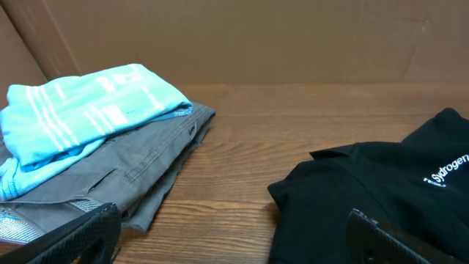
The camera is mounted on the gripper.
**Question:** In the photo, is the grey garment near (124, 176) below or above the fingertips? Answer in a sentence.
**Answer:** The grey garment near (124, 176) appears above the fingertips in the photo.

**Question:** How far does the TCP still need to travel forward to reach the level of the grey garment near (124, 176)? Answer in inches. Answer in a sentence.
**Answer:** Along where the gripper points, the separation between its tips and the grey garment near (124, 176) is 5.0 in.

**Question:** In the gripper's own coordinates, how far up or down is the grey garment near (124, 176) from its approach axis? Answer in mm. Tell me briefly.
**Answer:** It's 74 mm down in the gripper's frame.

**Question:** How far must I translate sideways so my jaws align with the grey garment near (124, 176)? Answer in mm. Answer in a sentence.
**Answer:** Compared with the fingertips, the grey garment near (124, 176) sits off to the side by 112 mm left.

